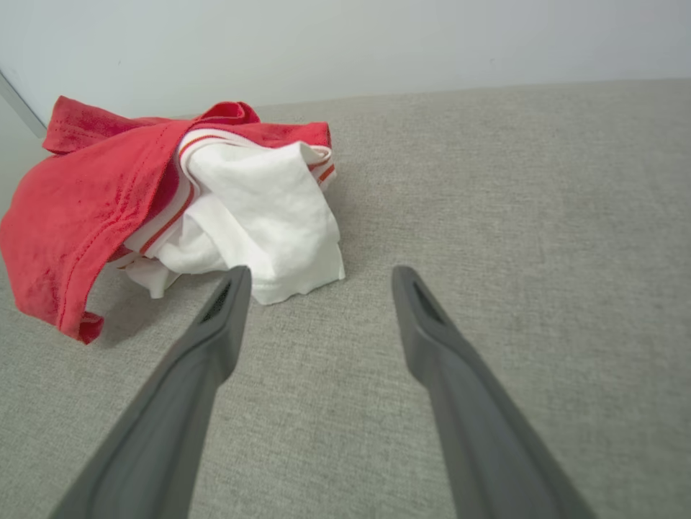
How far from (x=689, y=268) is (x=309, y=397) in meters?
0.195

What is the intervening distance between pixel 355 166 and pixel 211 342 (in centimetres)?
22.4

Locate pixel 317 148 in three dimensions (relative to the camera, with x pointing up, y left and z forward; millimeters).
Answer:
(61, 15, 192)

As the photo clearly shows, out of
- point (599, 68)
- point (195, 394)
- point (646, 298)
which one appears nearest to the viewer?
point (195, 394)

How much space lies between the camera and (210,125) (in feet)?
0.631

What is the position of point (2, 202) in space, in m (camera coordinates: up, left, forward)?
(0.064, 0.384, 0.353)

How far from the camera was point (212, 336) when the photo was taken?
0.258ft

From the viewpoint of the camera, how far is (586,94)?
1.020 ft

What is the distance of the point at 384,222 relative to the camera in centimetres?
22.9

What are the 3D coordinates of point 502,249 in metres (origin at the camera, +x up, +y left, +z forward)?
(0.005, -0.086, 0.200)

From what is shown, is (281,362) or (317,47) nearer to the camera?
(281,362)

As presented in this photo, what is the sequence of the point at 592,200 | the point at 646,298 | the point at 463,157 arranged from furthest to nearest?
the point at 463,157 > the point at 592,200 > the point at 646,298

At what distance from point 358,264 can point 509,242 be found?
85 mm

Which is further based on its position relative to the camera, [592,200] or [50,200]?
[592,200]

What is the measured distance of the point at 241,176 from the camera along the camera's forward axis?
0.163 m

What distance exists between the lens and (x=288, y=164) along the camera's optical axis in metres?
0.158

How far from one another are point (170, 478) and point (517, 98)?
371 millimetres

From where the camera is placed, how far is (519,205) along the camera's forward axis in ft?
0.723

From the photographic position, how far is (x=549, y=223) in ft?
0.683

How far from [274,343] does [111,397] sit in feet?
0.313

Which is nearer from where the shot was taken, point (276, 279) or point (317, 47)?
point (276, 279)

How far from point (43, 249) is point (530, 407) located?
0.247m

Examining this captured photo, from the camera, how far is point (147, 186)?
17.8 cm
